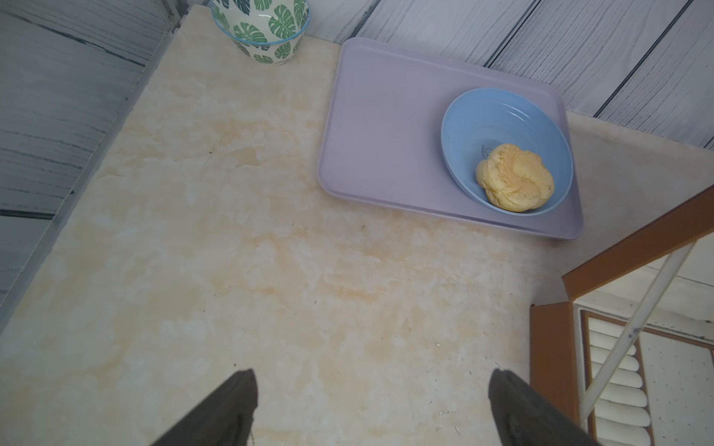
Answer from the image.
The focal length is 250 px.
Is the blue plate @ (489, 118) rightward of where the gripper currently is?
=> Yes
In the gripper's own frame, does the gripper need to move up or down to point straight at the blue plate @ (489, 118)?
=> up
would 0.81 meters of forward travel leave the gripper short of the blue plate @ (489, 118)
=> No
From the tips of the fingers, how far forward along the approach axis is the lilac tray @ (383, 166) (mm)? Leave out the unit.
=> 280
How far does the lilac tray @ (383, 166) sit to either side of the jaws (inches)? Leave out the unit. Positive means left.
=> -1.0
